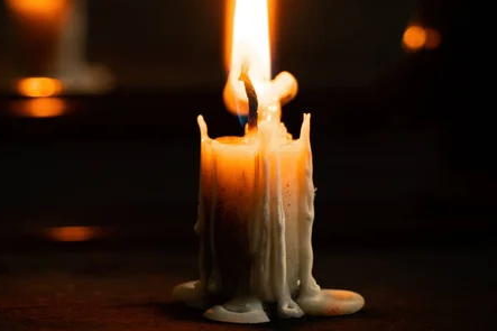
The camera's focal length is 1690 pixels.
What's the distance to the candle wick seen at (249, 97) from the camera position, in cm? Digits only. 33
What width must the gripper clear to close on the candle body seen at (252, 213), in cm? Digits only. 2
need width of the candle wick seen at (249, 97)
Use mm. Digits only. 2
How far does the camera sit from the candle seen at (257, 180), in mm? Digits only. 329
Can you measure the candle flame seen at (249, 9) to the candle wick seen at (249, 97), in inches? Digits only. 1
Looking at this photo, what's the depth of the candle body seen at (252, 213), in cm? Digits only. 33
